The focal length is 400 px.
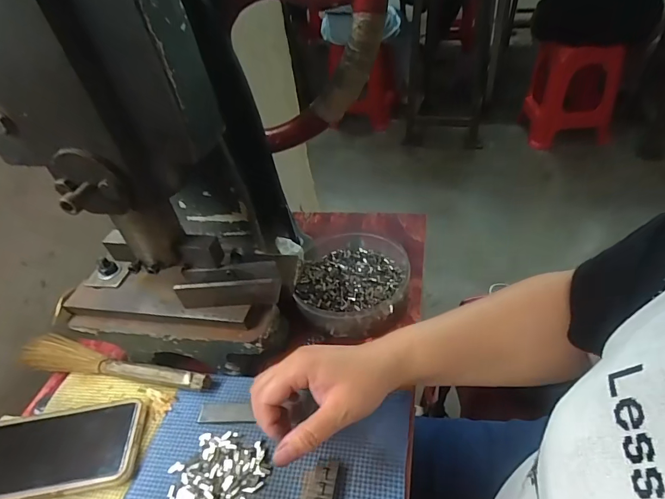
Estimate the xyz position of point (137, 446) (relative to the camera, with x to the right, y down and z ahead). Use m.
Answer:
(-0.177, 0.180, 0.369)

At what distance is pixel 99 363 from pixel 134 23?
34.5 centimetres

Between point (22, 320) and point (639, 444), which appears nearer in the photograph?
point (639, 444)

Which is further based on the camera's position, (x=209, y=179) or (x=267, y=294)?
(x=209, y=179)

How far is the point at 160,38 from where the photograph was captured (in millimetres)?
255

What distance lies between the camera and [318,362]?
311 mm

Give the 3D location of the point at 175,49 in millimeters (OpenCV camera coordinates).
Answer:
(-99, -127, 272)

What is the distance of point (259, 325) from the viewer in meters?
0.378

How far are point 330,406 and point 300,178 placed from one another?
31.05 inches

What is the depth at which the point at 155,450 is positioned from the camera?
37.0cm

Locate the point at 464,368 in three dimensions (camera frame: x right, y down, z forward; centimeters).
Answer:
(11.7, 10.6, 34.8)

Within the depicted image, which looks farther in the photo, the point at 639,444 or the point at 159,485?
the point at 159,485

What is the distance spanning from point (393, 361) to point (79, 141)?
0.923 feet

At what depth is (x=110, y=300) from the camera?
41.1 centimetres

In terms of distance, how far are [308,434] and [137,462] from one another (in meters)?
0.186

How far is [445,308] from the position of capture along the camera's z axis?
142.3 centimetres

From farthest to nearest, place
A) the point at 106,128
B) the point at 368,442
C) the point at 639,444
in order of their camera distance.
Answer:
the point at 368,442 → the point at 106,128 → the point at 639,444

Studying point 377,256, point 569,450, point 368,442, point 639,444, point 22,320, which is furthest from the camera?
point 22,320

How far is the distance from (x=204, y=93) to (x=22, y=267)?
440mm

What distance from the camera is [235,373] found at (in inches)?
16.34

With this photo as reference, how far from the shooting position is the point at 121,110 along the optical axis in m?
0.279

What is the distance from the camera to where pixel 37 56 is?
25.7 centimetres

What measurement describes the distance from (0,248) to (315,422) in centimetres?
50.4
